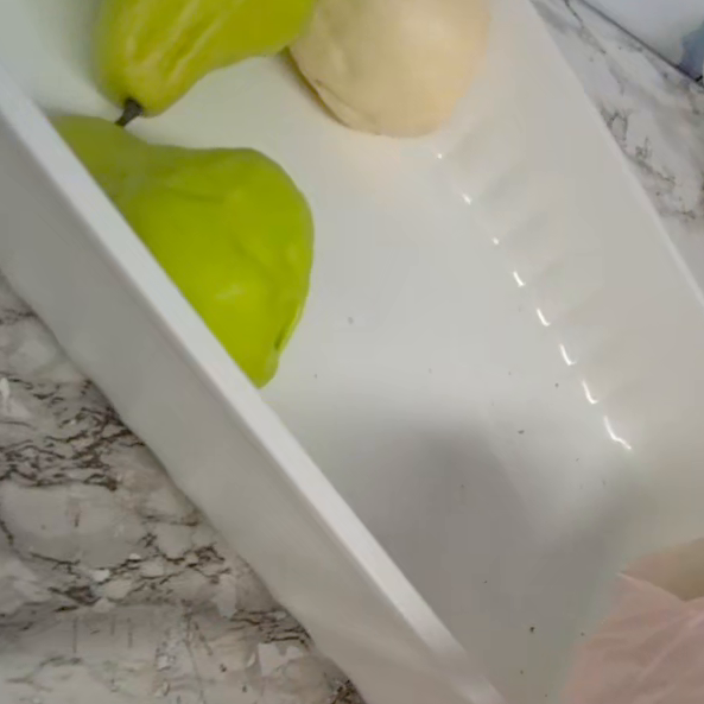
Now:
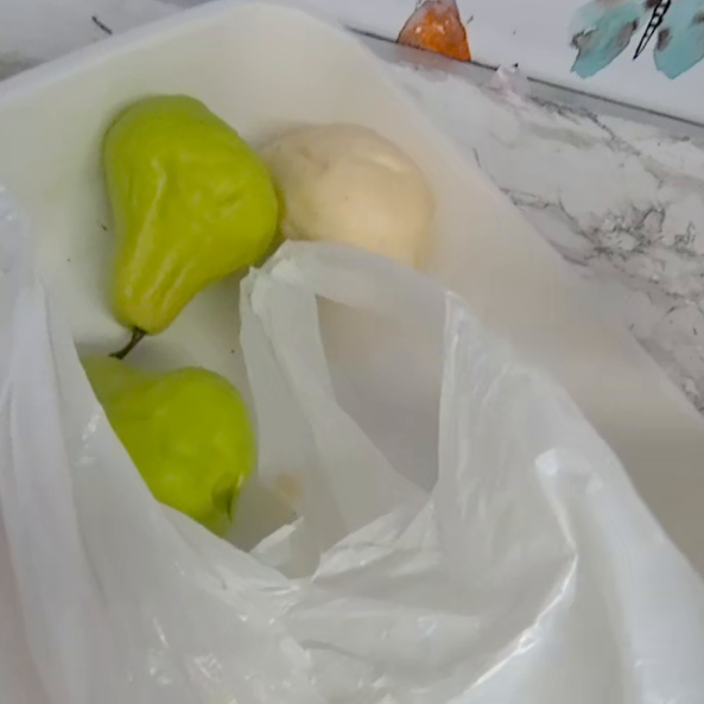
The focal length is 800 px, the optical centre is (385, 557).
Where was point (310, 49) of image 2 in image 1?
out of view
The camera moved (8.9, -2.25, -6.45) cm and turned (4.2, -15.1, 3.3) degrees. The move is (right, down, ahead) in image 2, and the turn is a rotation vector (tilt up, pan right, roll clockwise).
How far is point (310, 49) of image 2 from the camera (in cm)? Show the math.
In image 1: out of view, so can't triangulate
Estimated depth ≈ 36.8 cm
